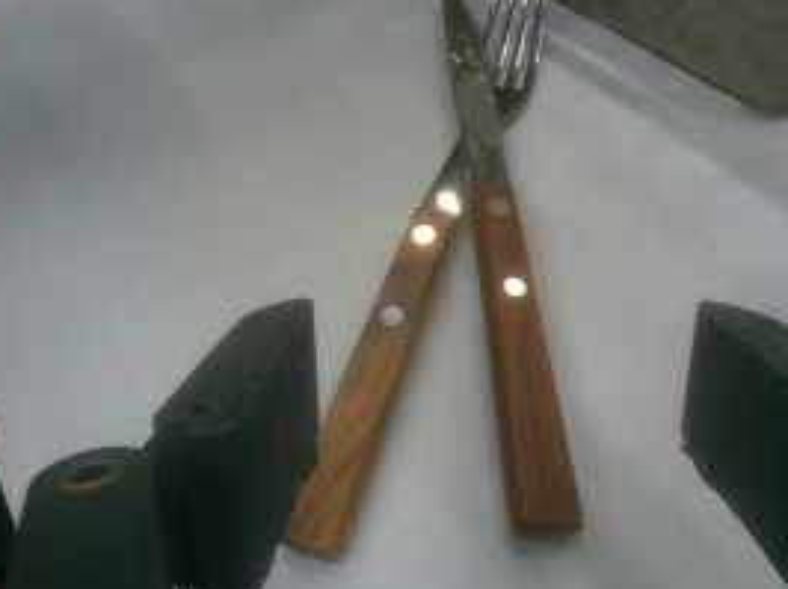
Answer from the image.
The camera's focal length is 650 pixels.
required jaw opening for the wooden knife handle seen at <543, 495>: 15 millimetres
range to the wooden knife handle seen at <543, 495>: 141 millimetres
